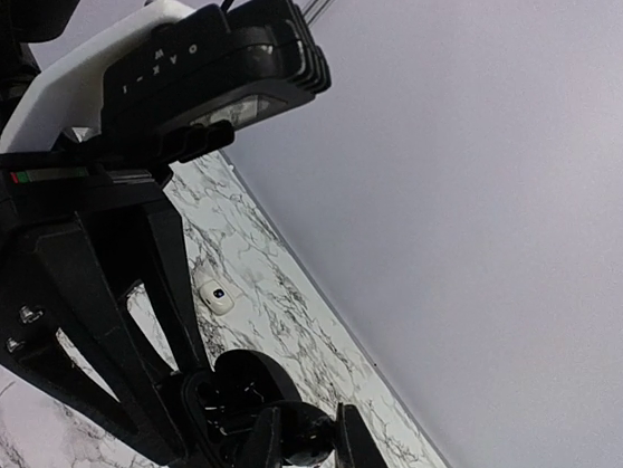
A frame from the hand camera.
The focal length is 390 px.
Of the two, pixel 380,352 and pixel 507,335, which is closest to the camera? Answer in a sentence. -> Pixel 507,335 is closest.
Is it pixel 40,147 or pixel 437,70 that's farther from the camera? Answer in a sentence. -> Pixel 437,70 is more distant.
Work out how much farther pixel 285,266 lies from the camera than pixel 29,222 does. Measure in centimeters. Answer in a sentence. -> The gap is 66.6 centimetres.
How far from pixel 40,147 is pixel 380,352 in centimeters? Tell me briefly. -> About 73.0 centimetres, straight-line.
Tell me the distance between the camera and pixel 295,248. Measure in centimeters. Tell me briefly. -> Approximately 83.4 centimetres.
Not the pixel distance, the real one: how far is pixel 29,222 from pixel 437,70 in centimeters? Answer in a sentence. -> It's about 72.0 centimetres.
